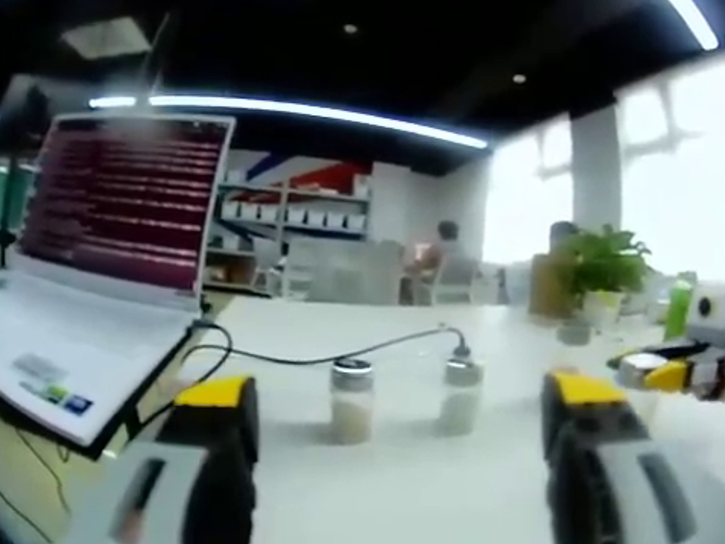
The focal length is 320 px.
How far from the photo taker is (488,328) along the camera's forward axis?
35.92 inches

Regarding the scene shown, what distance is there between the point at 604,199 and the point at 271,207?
177.57 inches

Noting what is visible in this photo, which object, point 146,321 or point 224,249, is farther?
point 224,249

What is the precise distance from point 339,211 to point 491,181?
7.872ft

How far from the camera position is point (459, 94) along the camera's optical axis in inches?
116.76

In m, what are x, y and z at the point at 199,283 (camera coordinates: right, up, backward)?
(-0.186, -0.017, -0.329)

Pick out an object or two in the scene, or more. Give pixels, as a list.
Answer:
- counter (409, 517)

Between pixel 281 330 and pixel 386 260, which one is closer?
pixel 281 330

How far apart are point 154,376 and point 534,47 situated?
2.988 metres

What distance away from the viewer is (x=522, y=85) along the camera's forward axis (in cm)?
250.2

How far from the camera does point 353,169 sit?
514.2 cm

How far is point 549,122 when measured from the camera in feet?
9.691

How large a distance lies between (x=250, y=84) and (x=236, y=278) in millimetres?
2878

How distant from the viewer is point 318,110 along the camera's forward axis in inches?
129.55

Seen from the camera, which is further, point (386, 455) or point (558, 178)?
point (558, 178)

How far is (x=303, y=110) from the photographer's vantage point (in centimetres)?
326.5

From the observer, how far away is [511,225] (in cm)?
369.7

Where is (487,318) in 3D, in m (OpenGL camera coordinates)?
(0.449, -0.176, -1.091)
